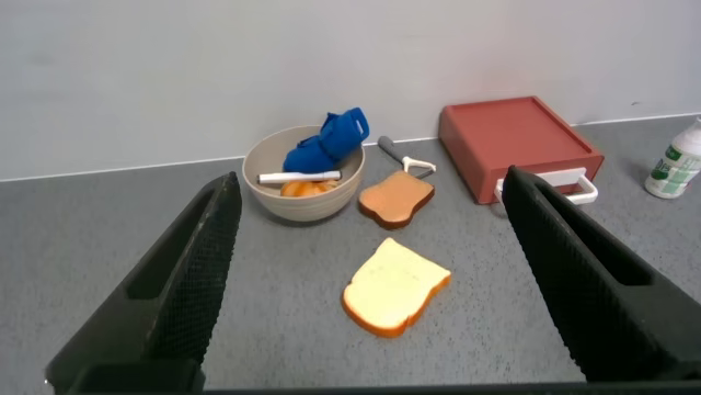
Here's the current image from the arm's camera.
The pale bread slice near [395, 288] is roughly 103mm across.
